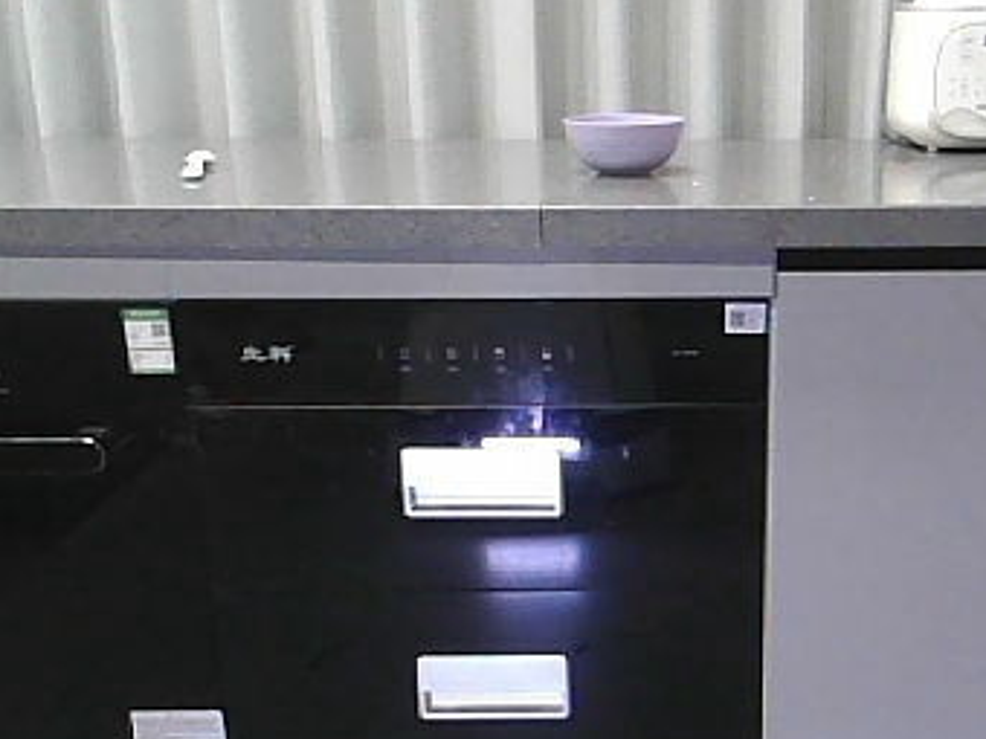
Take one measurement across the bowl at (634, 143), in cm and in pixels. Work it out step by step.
Actual size ≈ 11.5 cm
Edges: (569, 143), (677, 143)
Size in the image = 677 − 569 = 108 px
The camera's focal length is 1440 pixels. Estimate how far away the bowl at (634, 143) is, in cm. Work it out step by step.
Distance = focal length × actual size / size in the image = 1440 × 11.5 / 108 = 153.3 cm
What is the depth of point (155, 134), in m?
1.967
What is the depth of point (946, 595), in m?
1.525
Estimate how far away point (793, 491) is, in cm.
148.0
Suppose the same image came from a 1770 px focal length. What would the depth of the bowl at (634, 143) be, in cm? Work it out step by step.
Distance = focal length × actual size / size in the image = 1770 × 11.5 / 108 = 188.5 cm
